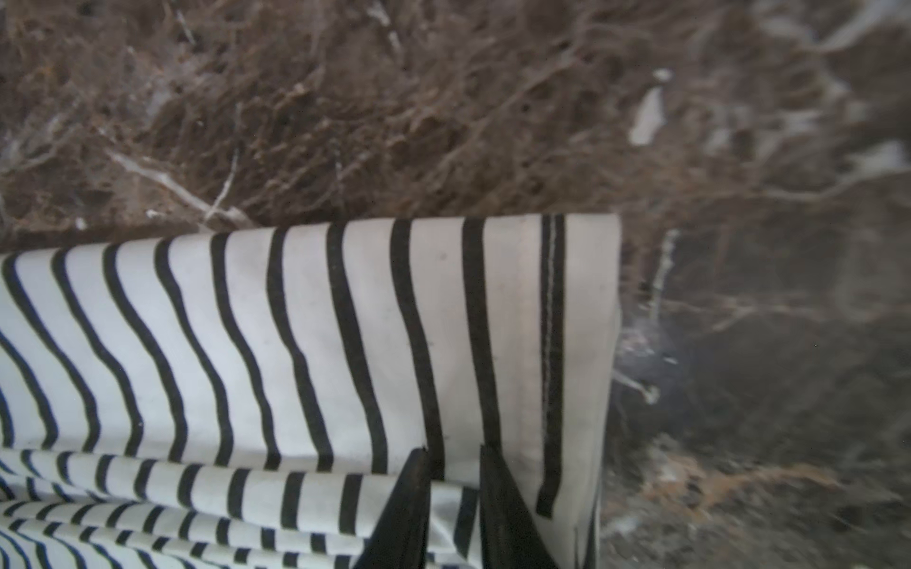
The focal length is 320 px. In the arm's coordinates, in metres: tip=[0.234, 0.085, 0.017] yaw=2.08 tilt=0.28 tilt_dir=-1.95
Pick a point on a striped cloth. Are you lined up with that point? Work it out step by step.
Striped cloth: pixel (229, 376)
Where the gripper would land: (452, 463)
Offset right in the image ≈ -0.074 m
Offset up in the image ≈ 0.019 m
Image right, in the arm's axes = (cos(yaw), sin(yaw)) = (cos(2.08), sin(2.08)) = (-0.487, 0.873)
Image up, in the arm's axes = (-sin(yaw), cos(yaw)) = (-0.873, -0.487)
Move = offset right × image right + offset up × image up = -0.074 × (-0.487, 0.873) + 0.019 × (-0.873, -0.487) = (0.019, -0.074) m
Target = tip + move = (0.234, 0.085) + (0.019, -0.074) = (0.253, 0.011) m
Length of the move = √(0.019² + (-0.074)²) = 0.076 m
Lined up (within 0.02 m)? 0.076 ≥ 0.02, so no
